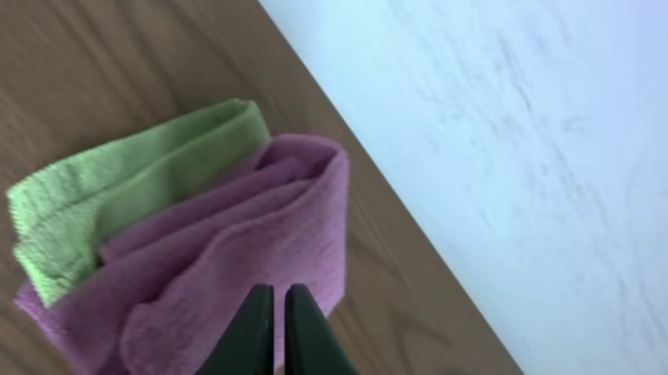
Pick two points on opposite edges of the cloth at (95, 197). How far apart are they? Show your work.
Actual size: about 14.4 cm
Edge pixels: (16, 257), (222, 103)
Size in pixels = sqrt((222 - 16)^2 + (257 - 103)^2) = 257 px
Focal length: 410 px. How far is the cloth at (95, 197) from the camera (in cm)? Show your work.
Distance from the camera = focal length * actual size / size in pixels = 410 * 14.4 / 257 = 23.0 cm
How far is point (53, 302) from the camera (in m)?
0.183
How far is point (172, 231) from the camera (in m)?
0.204
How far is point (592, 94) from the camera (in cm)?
30.5
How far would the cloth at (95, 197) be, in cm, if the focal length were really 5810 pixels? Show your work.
Distance from the camera = focal length * actual size / size in pixels = 5810 * 14.4 / 257 = 325.5 cm
